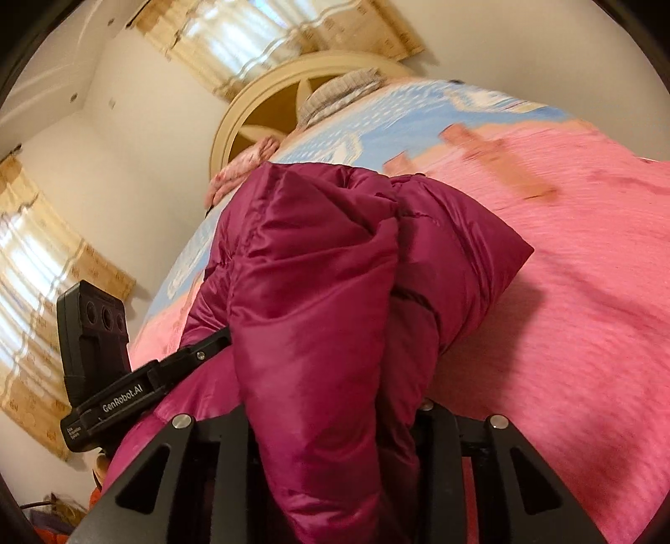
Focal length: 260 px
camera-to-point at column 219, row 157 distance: 173 centimetres
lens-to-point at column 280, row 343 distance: 6 centimetres
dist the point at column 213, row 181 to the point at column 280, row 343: 171 centimetres
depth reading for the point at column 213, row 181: 141 centimetres
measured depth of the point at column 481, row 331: 15 centimetres
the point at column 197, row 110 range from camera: 145 centimetres
